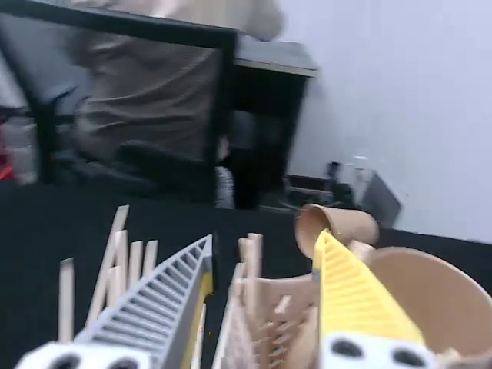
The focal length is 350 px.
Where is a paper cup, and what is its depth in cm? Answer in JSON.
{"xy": [349, 226], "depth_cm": 44.2}
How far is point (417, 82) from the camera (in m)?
1.146
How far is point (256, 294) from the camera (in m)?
0.210
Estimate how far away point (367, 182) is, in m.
1.428
